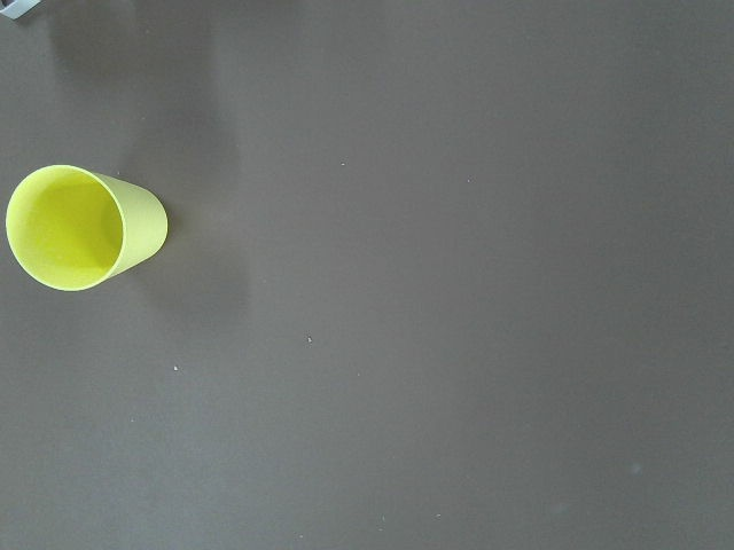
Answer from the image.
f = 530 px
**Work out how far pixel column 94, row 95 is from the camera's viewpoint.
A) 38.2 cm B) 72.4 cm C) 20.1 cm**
A)

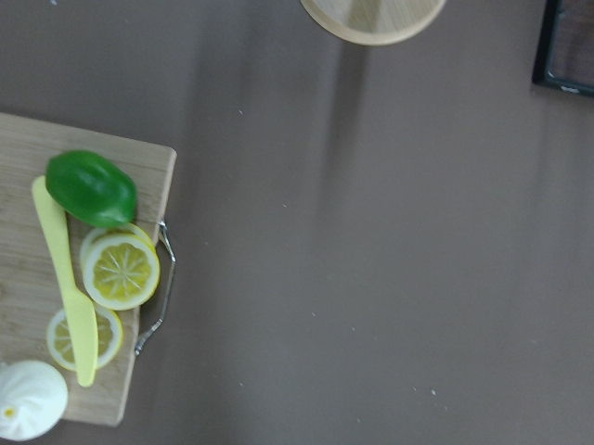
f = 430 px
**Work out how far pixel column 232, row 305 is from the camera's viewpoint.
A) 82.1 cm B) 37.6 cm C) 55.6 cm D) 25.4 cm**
B)

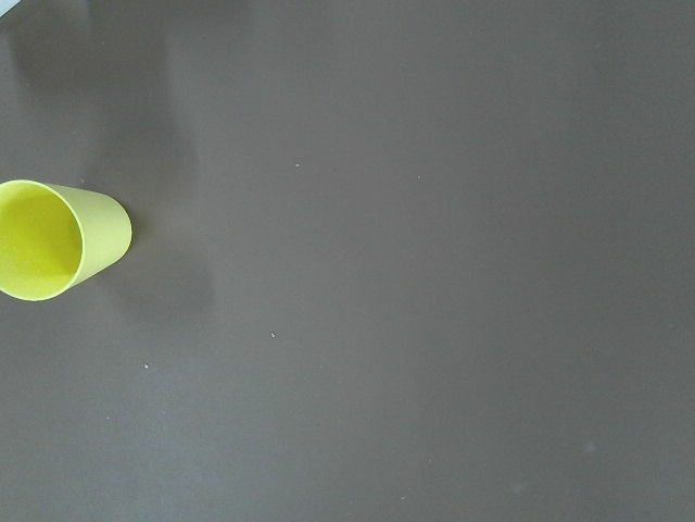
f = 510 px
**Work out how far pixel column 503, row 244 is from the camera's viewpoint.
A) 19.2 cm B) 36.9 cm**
B)

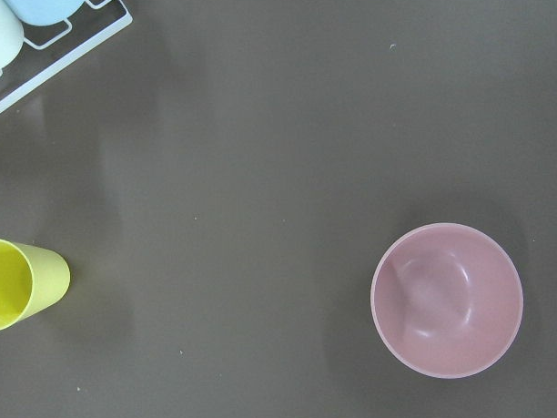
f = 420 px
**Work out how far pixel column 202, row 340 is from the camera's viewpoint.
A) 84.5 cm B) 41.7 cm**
B)

